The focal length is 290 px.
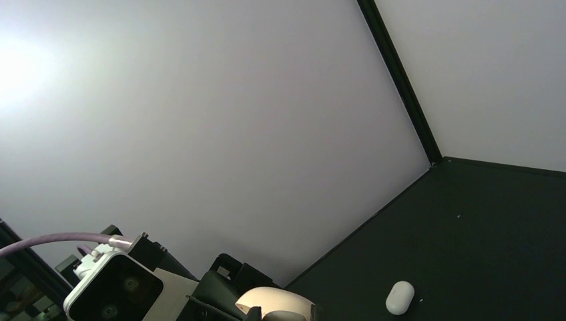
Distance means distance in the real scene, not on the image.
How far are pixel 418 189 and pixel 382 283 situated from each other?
0.318 metres

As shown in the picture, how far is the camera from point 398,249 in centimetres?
65.3

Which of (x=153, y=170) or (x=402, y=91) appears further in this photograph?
(x=402, y=91)

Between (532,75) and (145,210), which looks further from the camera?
(145,210)

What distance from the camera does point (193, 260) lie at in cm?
71.2

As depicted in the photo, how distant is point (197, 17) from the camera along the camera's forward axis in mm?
656

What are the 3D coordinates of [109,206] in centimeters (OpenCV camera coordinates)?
(-38.2, 10.0, 64.4)

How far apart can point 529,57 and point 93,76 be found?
0.858 m

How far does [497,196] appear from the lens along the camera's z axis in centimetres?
62.9

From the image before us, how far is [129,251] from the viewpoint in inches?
7.39

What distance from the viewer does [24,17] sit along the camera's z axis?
560 millimetres

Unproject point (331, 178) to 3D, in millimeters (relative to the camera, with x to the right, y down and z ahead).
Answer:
(144, 48, 809)

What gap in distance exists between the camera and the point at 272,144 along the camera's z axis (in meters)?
0.746

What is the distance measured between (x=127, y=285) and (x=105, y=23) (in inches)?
24.62

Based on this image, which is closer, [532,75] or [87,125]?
[532,75]

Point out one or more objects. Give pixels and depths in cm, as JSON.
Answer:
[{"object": "black tabletop", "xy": [507, 227], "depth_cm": 55.0}, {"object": "white oval pod", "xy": [400, 298], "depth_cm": 52.3}, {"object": "cream charging case", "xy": [277, 301], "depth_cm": 13.4}]

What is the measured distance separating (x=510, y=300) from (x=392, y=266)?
21.1 cm

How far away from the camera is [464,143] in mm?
778
